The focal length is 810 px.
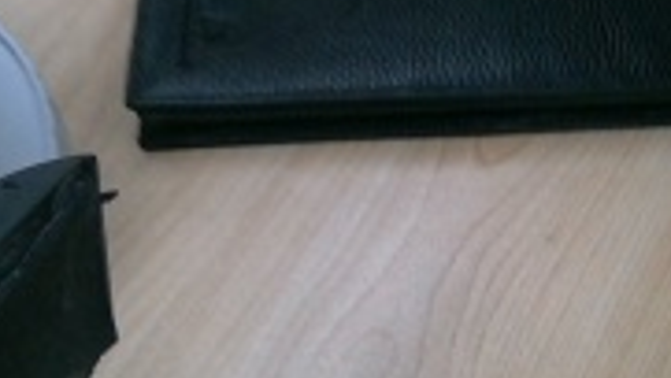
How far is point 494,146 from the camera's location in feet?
0.705

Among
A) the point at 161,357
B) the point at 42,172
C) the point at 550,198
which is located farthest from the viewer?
the point at 550,198

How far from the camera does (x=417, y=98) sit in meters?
0.205

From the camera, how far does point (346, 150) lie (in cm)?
21.5

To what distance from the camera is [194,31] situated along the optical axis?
213 mm

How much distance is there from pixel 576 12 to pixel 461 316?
91 mm

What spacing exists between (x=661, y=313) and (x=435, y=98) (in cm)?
7.5

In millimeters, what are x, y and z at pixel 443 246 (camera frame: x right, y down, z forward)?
(27, 14, 200)

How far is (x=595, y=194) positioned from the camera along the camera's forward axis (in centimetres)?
20.7

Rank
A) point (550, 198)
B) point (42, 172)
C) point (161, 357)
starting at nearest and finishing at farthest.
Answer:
1. point (42, 172)
2. point (161, 357)
3. point (550, 198)

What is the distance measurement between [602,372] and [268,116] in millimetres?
101

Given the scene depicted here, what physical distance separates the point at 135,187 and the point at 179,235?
0.75 inches

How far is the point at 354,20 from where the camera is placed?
0.707 feet

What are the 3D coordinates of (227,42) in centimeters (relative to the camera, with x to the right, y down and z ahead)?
(-2.8, -3.9, 21.1)

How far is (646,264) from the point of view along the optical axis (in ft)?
0.645

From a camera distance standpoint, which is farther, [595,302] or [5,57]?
[5,57]

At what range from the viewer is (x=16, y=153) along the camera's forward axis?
0.197m

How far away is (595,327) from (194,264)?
0.096 metres

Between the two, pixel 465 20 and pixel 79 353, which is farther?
pixel 465 20

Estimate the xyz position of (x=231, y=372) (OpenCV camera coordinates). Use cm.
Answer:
(-2.3, 4.1, 18.3)

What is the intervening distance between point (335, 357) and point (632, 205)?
86 millimetres

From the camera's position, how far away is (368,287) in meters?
0.194

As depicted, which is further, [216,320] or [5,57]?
[5,57]
